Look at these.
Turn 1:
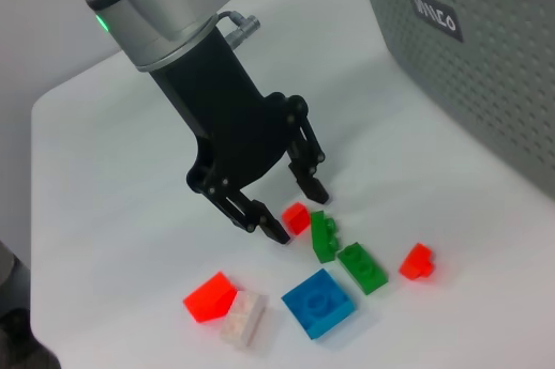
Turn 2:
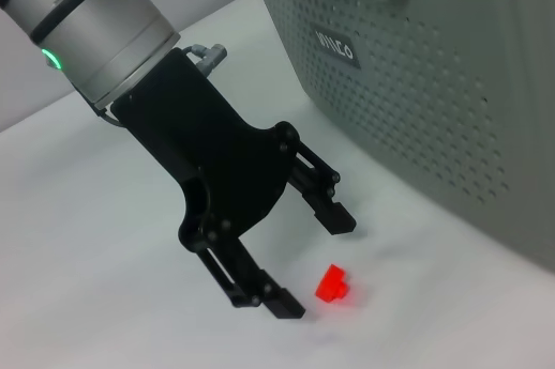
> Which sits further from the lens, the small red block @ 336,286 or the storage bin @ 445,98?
small red block
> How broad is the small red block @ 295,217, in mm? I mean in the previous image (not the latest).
19
